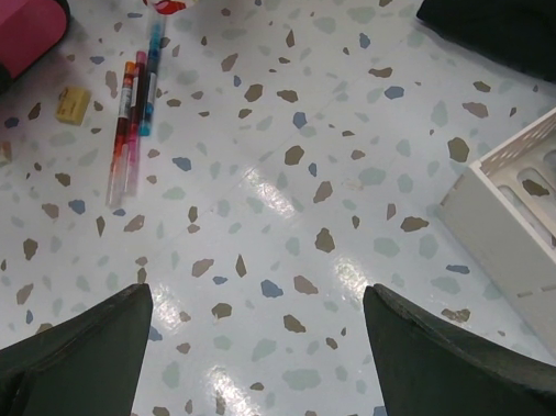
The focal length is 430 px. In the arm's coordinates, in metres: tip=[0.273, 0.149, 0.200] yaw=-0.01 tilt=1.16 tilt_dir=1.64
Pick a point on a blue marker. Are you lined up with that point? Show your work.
Blue marker: pixel (154, 87)
Going straight down, the gripper lands at: (299, 332)
Gap right in the image ≈ -0.129 m
Gap up in the image ≈ 0.223 m
Image right, in the arm's axes = (cos(yaw), sin(yaw)) = (cos(-0.01), sin(-0.01)) = (1.000, -0.010)
Image up, in the arm's axes = (-sin(yaw), cos(yaw)) = (0.010, 1.000)
Move = gap right × image right + gap up × image up = -0.129 × (1.000, -0.010) + 0.223 × (0.010, 1.000) = (-0.127, 0.224) m
Target = tip + move = (0.273, 0.149) + (-0.127, 0.224) = (0.146, 0.373) m
Distance to move = √((-0.127)² + 0.224²) = 0.257 m
Lined up (within 0.02 m)? 0.257 ≥ 0.02, so no
